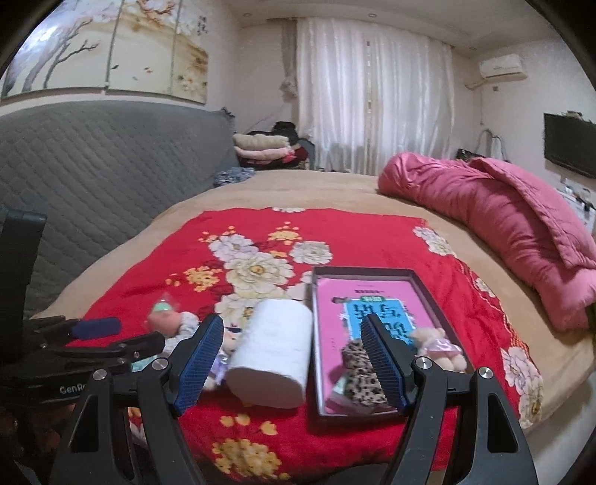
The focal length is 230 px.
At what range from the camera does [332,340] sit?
33.1 centimetres

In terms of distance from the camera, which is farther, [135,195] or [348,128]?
[348,128]

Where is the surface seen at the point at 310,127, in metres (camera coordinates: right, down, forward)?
(0.200, -1.594, 2.547)

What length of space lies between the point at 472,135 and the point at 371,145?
1.719 m

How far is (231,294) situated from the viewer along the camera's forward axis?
436mm

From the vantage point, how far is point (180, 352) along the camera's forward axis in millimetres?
81

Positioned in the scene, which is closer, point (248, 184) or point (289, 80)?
point (248, 184)

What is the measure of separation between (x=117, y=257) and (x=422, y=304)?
0.831 m

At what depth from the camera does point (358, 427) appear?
0.204 metres

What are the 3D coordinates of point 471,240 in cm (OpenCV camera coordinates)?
(67.8, -5.8, 68.9)

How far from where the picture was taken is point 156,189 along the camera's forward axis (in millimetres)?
901

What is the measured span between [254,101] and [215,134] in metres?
1.451

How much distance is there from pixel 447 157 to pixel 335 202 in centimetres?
279.1

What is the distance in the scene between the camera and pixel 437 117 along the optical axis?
2.277m

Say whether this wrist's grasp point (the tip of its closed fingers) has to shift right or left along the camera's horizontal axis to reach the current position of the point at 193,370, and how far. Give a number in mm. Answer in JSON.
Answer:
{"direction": "left", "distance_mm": 41}

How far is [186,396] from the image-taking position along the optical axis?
2.58 inches

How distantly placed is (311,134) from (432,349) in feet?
9.406

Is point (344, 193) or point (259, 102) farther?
point (259, 102)

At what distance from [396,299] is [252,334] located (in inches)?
11.55

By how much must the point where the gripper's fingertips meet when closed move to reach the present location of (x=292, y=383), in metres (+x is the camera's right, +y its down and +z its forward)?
(-0.003, 0.095, 0.082)

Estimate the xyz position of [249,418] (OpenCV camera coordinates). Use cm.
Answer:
(-5.4, 19.5, 22.3)

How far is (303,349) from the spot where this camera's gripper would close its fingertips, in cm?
14.5

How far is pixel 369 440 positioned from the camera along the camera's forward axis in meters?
0.186

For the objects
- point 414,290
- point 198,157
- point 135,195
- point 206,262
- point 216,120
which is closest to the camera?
point 414,290

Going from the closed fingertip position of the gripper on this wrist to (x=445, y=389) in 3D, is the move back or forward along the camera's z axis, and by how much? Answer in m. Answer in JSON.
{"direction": "back", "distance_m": 0.073}

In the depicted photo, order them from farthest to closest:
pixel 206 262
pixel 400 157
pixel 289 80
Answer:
pixel 289 80 > pixel 400 157 > pixel 206 262

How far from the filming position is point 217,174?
1.512m
